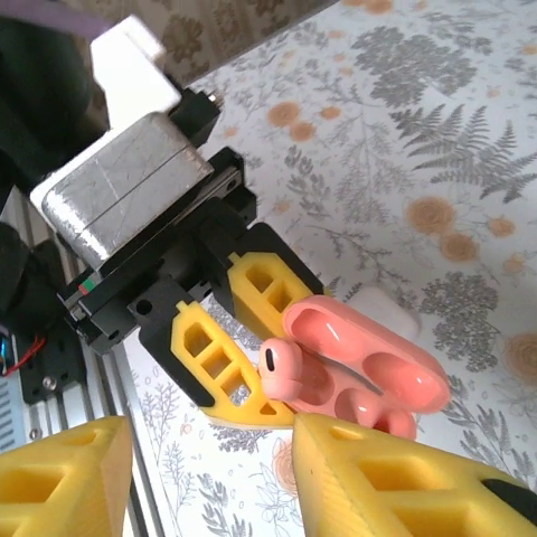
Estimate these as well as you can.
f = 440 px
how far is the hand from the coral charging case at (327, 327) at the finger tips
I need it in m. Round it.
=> approximately 0.07 m
